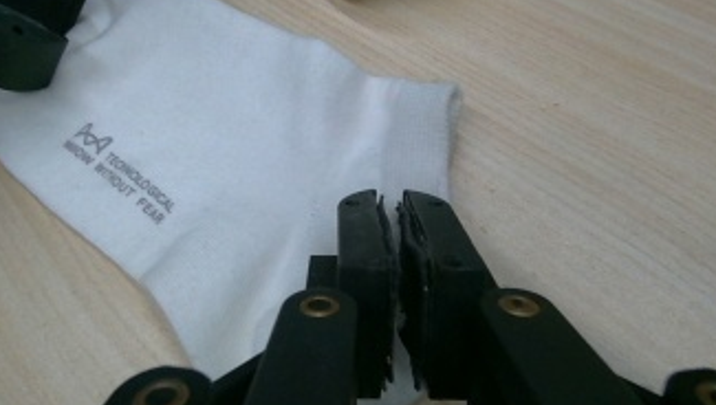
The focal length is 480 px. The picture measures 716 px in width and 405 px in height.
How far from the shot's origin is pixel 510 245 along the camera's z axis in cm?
11.4

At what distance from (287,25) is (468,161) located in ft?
0.24

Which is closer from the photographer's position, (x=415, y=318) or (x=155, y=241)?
(x=415, y=318)

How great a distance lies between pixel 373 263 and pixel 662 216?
7.8cm

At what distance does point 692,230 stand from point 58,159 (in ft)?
0.55

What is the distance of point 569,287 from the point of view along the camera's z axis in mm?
108

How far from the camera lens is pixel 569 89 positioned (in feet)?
0.43

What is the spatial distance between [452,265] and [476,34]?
0.296 feet

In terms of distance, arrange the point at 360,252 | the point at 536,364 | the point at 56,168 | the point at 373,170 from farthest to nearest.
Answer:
the point at 56,168 → the point at 373,170 → the point at 360,252 → the point at 536,364

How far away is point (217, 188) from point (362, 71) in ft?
0.18

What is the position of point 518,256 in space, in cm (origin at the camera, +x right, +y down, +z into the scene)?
(3.7, 1.3, 11.3)

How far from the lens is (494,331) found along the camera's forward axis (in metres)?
0.07

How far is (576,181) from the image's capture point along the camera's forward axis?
11.9 centimetres

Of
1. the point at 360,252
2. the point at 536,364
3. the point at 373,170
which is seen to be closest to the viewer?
the point at 536,364

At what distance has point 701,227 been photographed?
0.11m

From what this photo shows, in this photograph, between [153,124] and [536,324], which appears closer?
[536,324]

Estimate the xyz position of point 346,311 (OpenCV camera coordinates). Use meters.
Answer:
(-0.002, 0.016, 0.068)

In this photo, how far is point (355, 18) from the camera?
0.487ft

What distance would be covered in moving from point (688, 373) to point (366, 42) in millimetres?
115

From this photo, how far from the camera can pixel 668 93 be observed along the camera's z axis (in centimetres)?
12.6

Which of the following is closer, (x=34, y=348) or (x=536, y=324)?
(x=536, y=324)

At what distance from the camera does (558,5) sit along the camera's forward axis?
142 millimetres

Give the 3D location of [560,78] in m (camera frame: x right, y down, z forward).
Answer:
(0.055, -0.034, 0.131)
